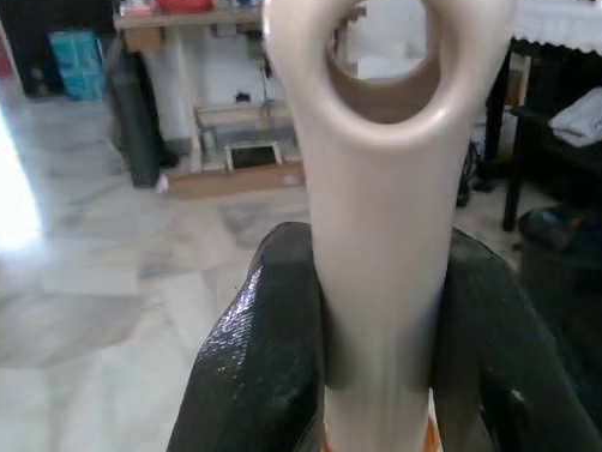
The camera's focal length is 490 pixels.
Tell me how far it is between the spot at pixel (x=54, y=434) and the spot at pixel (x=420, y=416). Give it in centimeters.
118.5 cm
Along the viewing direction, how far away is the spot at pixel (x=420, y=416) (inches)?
3.6 in
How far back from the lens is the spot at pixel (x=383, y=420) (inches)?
3.4 in
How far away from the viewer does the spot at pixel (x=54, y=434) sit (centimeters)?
107.1 cm
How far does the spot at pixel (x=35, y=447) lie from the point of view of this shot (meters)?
1.048 m
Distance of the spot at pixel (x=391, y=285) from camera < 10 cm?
Yes
